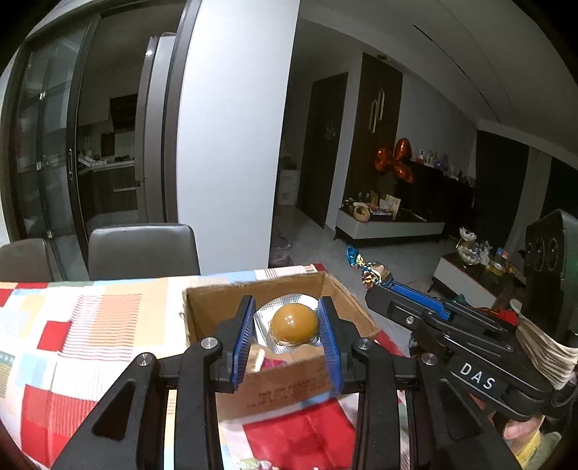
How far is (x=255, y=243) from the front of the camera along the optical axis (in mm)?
1490

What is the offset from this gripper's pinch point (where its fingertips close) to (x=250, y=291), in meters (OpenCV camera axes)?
(-0.053, 0.033, 0.195)

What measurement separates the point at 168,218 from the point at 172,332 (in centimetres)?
99.5

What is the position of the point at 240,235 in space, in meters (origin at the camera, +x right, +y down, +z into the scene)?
(-0.300, -0.069, 1.418)

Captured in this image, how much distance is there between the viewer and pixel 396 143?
2357 mm

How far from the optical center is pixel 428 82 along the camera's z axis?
2.041m

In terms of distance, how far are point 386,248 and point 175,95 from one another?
2.682 meters

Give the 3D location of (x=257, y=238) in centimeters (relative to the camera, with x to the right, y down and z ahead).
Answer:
(-19.3, -5.2, 147.5)

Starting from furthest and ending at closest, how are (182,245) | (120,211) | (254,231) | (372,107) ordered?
(120,211)
(372,107)
(254,231)
(182,245)

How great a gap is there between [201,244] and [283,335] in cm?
135.2

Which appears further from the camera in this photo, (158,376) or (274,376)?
(274,376)

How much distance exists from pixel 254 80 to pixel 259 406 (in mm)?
1365

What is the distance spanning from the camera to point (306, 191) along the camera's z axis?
10.942ft

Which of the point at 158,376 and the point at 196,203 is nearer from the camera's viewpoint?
the point at 158,376

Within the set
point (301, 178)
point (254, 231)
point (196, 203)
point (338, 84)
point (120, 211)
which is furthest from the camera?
point (301, 178)

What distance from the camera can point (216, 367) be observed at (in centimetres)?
7.0

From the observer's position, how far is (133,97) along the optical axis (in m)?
2.088

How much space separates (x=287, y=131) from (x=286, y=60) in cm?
254.0

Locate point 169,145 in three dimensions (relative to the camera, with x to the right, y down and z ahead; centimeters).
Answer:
(-63.3, -54.1, 99.7)

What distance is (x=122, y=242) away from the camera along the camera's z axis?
1.723ft

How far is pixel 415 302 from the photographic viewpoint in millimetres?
120

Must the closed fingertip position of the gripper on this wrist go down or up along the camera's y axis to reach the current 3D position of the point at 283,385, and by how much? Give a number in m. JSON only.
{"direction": "down", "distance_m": 0.132}

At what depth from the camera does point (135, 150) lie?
1.113 metres

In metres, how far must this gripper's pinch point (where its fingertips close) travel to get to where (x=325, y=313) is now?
0.033

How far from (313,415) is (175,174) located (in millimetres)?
1240

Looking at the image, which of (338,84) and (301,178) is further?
(301,178)

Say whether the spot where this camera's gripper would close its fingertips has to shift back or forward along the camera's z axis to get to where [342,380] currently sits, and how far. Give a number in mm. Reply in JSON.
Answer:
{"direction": "back", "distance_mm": 66}
